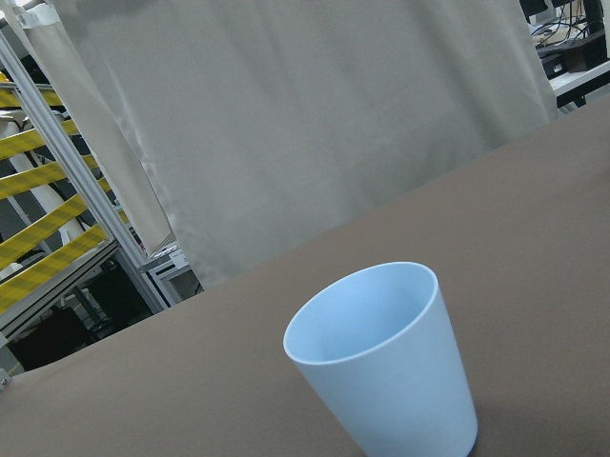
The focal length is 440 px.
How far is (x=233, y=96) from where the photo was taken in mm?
1130

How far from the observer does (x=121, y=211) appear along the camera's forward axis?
1.50 metres

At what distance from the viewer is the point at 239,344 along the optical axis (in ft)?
1.43

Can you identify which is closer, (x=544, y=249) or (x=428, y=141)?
(x=544, y=249)

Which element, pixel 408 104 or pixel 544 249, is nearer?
pixel 544 249

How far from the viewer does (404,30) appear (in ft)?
3.59

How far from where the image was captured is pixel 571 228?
0.34 metres

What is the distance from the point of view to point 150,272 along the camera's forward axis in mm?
1254

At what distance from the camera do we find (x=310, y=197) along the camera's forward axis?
118.5 centimetres

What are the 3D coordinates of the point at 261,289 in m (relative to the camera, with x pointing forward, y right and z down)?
(0.543, -0.054, 0.072)

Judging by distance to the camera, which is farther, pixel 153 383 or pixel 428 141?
pixel 428 141

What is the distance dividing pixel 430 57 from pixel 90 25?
2.749ft

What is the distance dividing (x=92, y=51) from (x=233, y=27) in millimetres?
352

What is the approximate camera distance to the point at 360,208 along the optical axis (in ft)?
3.92

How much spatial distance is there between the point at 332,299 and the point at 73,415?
0.38 meters

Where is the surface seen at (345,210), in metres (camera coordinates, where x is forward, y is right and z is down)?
(1.195, 0.108, -0.055)

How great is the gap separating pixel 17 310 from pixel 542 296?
180.0 cm

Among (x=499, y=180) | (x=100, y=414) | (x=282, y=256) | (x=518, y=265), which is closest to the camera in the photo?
(x=518, y=265)

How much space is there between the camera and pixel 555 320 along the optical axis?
0.852 feet

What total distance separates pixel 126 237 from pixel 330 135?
62.9 cm

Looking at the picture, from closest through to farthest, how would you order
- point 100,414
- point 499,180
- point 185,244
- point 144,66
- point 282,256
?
1. point 100,414
2. point 499,180
3. point 282,256
4. point 144,66
5. point 185,244

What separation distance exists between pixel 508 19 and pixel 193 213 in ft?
3.06

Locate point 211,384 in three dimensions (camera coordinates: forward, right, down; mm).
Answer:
(389, -83, 135)
